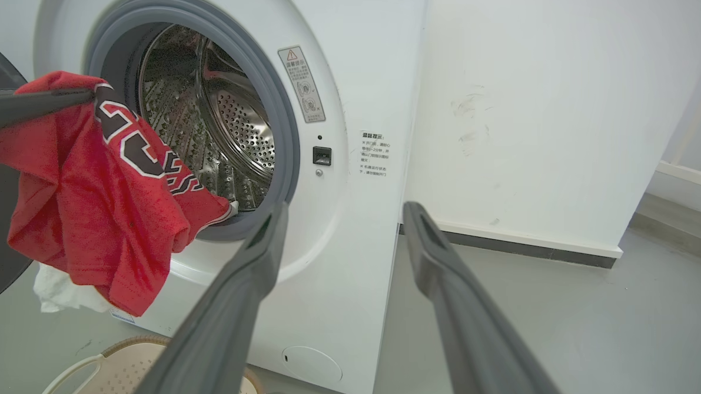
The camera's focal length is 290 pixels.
the point at [640, 42] vs the point at [306, 16] nearer ... the point at [306, 16]
the point at [651, 142] z-depth ... 0.743 m
which farther the point at [24, 29] vs the point at [136, 216] ... the point at [24, 29]
the point at [64, 316] distance to camera ... 0.657 m
the point at [486, 177] camera range ... 0.878 m
distance between the point at [486, 177] and the point at [306, 16] ... 0.770 m
point-to-point distance the point at [640, 42]–the point at [24, 29] ... 1.180 m
distance from the point at [651, 142] to the point at [64, 316] ... 1.560 m
